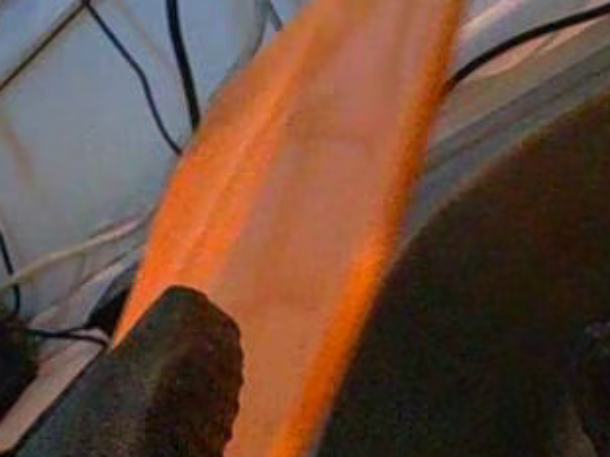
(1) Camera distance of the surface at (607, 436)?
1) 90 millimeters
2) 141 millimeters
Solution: 1)
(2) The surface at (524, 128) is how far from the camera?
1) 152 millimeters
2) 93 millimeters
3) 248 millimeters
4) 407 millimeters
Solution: 4)
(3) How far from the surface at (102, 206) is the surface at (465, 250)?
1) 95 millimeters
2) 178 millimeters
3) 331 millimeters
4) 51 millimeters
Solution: 3)
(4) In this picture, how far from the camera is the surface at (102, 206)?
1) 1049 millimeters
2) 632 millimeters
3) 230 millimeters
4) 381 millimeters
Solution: 2)
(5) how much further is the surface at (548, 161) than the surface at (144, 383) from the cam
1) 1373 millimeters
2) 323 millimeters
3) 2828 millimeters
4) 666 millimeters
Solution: 2)
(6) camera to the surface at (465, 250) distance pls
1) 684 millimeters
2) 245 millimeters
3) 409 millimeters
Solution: 3)
